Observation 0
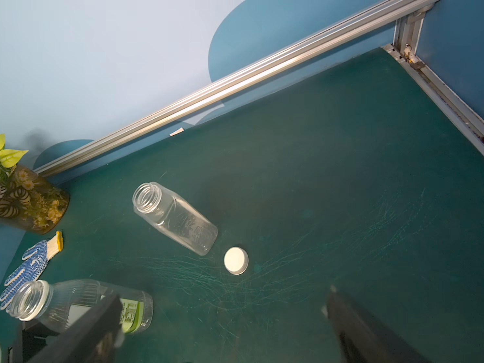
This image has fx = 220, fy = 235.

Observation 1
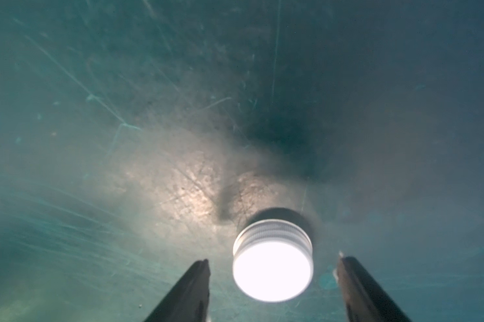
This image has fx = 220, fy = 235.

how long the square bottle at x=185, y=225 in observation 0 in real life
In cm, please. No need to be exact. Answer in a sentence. Along its longest axis, the square bottle at x=185, y=225 in observation 0 measures 16 cm.
